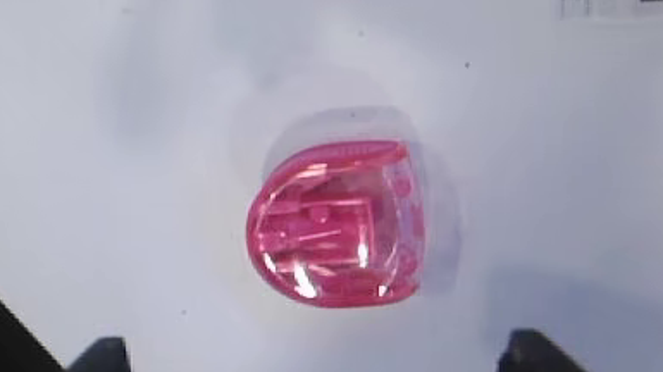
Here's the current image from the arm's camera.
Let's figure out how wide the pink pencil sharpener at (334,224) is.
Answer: Maybe 4.0 cm.
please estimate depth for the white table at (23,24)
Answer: Close to 20.6 cm.
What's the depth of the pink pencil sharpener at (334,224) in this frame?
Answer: 19.1 cm or so.
